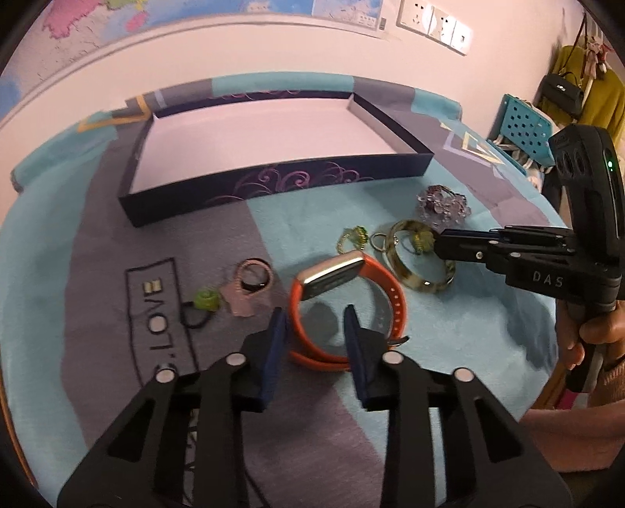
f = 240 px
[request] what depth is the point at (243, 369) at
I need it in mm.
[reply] 73 mm
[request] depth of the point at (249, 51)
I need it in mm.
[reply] 271 mm
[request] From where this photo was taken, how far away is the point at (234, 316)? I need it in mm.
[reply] 128 mm
